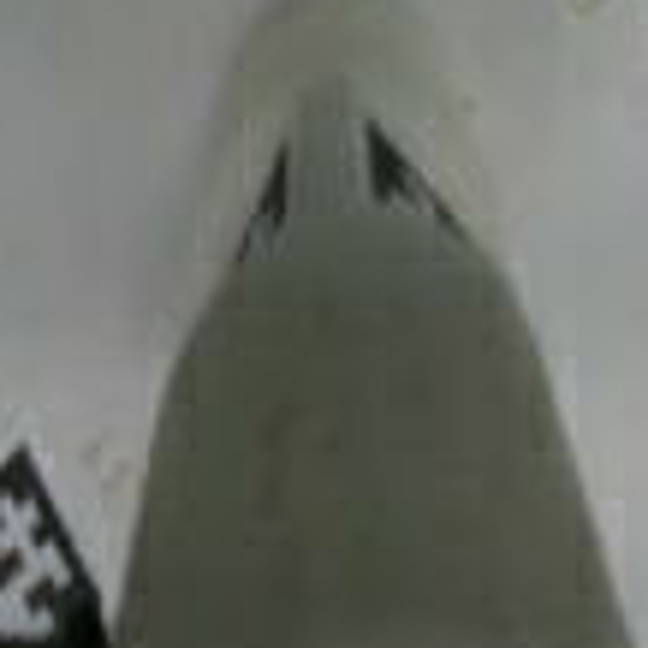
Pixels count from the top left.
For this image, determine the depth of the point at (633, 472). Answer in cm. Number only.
15.6
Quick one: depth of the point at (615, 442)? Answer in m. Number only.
0.155
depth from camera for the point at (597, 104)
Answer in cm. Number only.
14.1
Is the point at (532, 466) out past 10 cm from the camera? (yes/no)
No
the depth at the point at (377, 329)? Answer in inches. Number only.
2.9
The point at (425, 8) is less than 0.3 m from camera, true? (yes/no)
Yes
